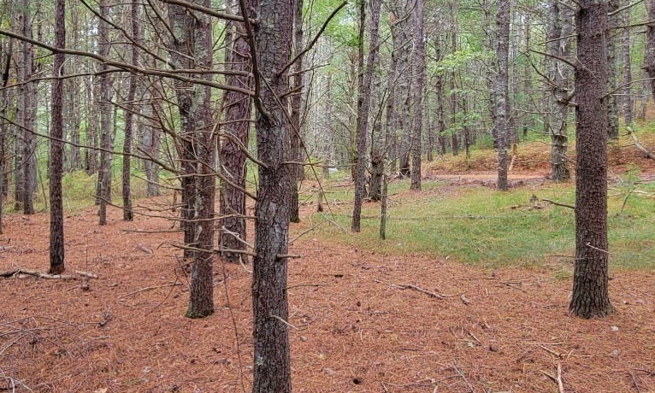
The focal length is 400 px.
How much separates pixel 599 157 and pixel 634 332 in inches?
65.7

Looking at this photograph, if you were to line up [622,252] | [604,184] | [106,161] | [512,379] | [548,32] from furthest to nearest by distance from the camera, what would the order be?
[548,32]
[106,161]
[622,252]
[604,184]
[512,379]

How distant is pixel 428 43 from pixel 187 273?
19801 millimetres

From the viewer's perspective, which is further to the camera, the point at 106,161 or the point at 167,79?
the point at 106,161

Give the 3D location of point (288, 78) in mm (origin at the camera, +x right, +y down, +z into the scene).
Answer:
(-219, -685, 2292)

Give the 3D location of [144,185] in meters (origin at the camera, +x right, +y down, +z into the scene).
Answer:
(-8.18, -0.50, 18.40)

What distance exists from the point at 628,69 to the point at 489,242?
19.8 metres

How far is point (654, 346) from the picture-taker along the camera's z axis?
3269mm

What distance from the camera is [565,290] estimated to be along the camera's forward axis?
15.7 ft

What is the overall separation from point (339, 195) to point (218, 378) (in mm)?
10296

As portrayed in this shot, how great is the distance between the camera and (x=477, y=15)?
73.1 feet

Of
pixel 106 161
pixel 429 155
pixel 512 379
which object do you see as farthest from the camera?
pixel 429 155

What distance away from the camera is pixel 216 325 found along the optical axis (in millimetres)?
4349

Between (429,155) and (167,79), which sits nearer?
(167,79)

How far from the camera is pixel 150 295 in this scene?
5314mm

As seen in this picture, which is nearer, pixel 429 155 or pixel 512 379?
pixel 512 379

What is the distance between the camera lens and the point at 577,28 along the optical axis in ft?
12.5

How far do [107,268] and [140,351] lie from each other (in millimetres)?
3162

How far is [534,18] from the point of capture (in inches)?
815

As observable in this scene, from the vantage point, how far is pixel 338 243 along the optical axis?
315 inches

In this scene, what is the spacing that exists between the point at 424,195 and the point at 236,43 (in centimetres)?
845

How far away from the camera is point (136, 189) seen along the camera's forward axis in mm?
17687

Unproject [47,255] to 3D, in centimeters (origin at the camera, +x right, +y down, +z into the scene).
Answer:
(-496, 104, 739)
